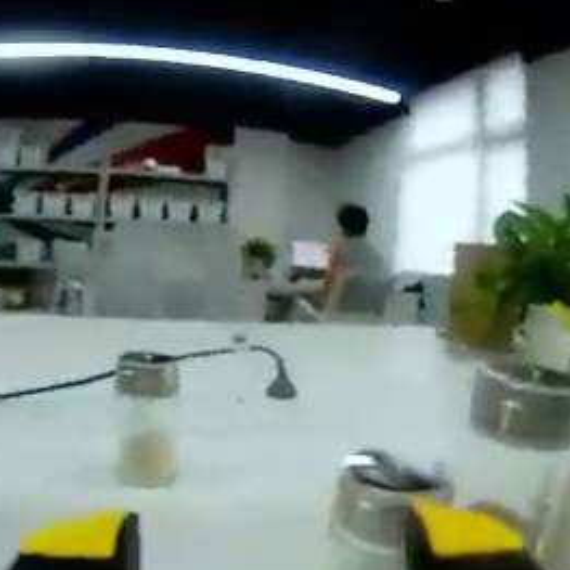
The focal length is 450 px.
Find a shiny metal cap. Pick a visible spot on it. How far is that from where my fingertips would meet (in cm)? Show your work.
Where the fingertips would meet: at (266, 490), depth ≈ 12.4 cm
Shiny metal cap: at (148, 376), depth ≈ 28.4 cm
Ahead = object depth - fingertip depth = 28.4 - 12.4 = 16.0 cm
Right of the fingertips ≈ -8.0 cm
Down from the fingertips ≈ -1.1 cm
Total distance = √(ahead² + right² + down²) = √(16.0² + (-8.0)² + (-1.1)²) = 17.9 cm
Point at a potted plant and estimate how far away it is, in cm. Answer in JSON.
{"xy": [568, 271], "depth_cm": 77.4}
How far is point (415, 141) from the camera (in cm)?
405.8
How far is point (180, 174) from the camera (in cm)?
480.6
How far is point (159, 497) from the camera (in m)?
0.280
